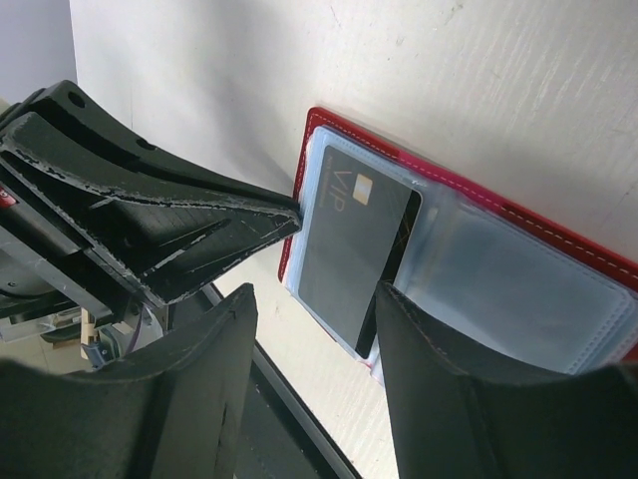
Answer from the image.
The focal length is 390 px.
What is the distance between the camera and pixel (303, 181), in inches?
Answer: 7.7 in
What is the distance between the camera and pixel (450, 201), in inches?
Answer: 5.3 in
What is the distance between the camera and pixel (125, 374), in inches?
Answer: 2.6 in
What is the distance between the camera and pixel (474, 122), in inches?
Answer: 5.1 in
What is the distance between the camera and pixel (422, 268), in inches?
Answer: 5.8 in
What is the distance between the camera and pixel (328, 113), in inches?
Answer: 7.0 in
